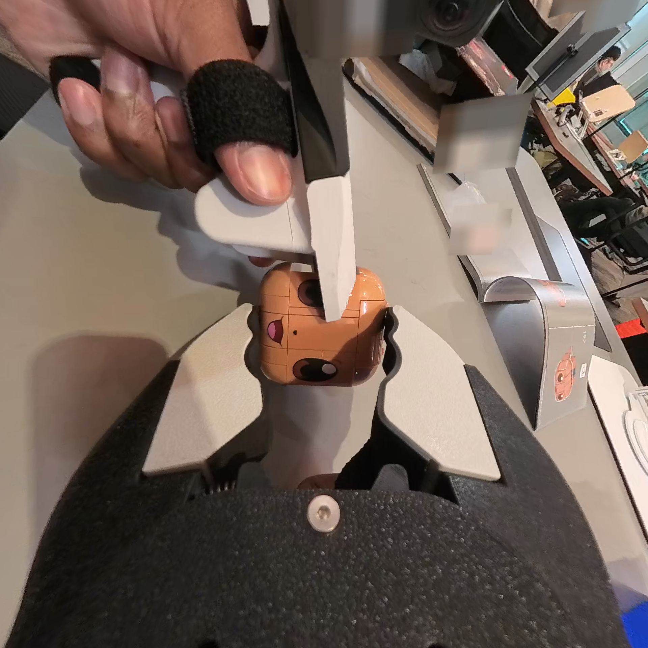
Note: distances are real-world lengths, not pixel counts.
(1) Can you measure point (57, 473) to point (294, 158)?
Solution: Best guess: 147 millimeters.
(2) How far is point (197, 432) from where the picture was taken?
Solution: That's 68 millimeters.
(3) Which is the more distant of point (594, 434) and point (294, 158)?
Solution: Point (594, 434) lies farther out.
